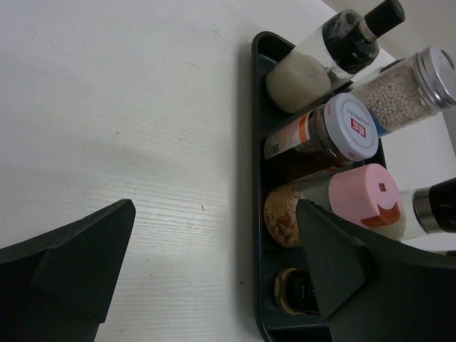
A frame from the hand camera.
Query: In which direction and by how much should the end effector translate sideways to align with the small gold-rimmed black jar at <299, 292> in centimetres?
Result: right 7.0
